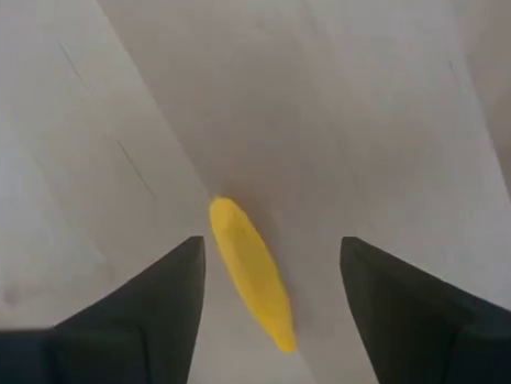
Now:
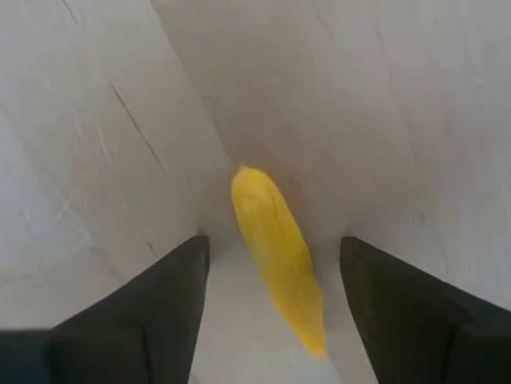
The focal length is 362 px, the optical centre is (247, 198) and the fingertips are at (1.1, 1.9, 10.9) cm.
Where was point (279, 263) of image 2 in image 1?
[250, 273]
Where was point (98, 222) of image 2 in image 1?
[108, 245]
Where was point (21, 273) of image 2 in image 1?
[46, 286]
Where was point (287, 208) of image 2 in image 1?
[254, 228]
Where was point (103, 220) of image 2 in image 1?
[112, 243]
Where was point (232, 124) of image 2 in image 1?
[209, 163]
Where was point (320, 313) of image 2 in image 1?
[289, 316]
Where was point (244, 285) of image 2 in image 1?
[223, 292]
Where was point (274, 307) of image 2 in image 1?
[248, 312]
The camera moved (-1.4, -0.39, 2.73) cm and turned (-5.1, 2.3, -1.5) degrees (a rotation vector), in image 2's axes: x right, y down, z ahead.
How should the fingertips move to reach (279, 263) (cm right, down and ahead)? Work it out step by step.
Same point in image 1: (250, 273)
Lens distortion: small
Without the rotation = (250, 273) rotated by (5.1, -2.3, 1.5) degrees = (234, 240)
Parallax in x = 234 − 279 = -45 px
Pixels from centre = 234 − 247 = -13 px
Depth = (focal length × move right − pixels from centre × move ahead) / parallax = (362 × (-1.4) − (-13) × 2.73) / (-45) = (-506.8 − (-35.49)) / (-45) = -471.31 / (-45) = 10.5 cm
Right of the camera = (x − centre x) × depth / focal length = (279 − 247) × 10.5 / 362 = 0.9 cm
Down from the camera = (y − centre y) × depth / focal length = (263 − 198) × 10.5 / 362 = 1.9 cm
Offset = (right, down, depth) − fingertips = (0.9, 1.9, 10.5) − (1.1, 1.9, 10.9) = (-0.2, 0.0, -0.4) cm
Is that point where the fingertips would close? yes
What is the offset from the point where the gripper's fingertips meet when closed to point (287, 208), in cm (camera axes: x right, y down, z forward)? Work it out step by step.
Same point in image 1: (254, 228)
Lens distortion: small
Without the rotation = (254, 228) rotated by (5.1, -2.3, 1.5) degrees = (239, 196)
Parallax in x = 239 − 287 = -48 px
Pixels from centre = 239 − 247 = -8 px
Depth = (focal length × move right − pixels from centre × move ahead) / parallax = (362 × (-1.4) − (-8) × 2.73) / (-48) = (-506.8 − (-21.84)) / (-48) = -484.96 / (-48) = 10.1 cm
Right of the camera = (x − centre x) × depth / focal length = (287 − 247) × 10.1 / 362 = 1.1 cm
Down from the camera = (y − centre y) × depth / focal length = (208 − 198) × 10.1 / 362 = 0.3 cm
Offset = (right, down, depth) − fingertips = (1.1, 0.3, 10.1) − (1.1, 1.9, 10.9) = (0.0, -1.6, -0.8) cm
Is that point where the fingertips would close? maybe
